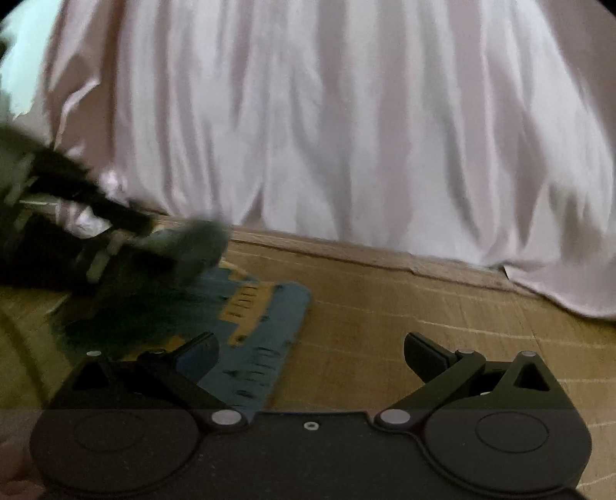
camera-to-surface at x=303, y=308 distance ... 28.6cm
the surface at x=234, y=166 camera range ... 43.4cm
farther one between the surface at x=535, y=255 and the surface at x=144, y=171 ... The surface at x=144, y=171
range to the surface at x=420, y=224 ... 40.1cm
